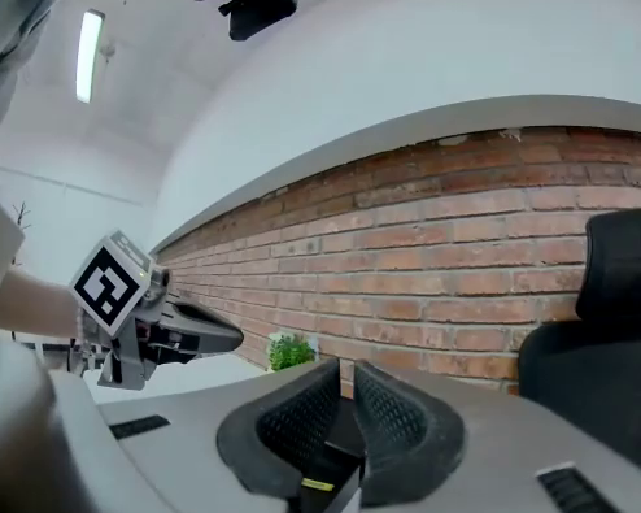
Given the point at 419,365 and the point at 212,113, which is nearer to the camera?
the point at 419,365

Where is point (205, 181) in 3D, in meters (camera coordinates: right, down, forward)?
(-0.693, -0.449, 1.070)

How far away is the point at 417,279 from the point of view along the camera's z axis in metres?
0.43

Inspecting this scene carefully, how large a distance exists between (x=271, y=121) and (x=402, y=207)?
609mm

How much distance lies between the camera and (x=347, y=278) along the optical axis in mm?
549

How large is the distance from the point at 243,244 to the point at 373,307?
2.359ft

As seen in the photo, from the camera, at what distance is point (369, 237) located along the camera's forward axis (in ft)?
1.73

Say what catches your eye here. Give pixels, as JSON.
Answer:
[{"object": "box", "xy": [331, 504]}]

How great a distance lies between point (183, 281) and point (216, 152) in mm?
1153

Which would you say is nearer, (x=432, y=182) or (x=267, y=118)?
(x=432, y=182)

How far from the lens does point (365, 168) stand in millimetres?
569

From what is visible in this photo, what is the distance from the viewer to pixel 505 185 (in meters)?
0.33

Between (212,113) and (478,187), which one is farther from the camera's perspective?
(212,113)

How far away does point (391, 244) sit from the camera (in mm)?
484

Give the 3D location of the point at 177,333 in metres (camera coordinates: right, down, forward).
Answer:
(-0.151, 0.078, 0.175)

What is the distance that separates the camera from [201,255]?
132.8cm

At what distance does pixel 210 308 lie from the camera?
1.11m

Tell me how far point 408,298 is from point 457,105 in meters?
0.45
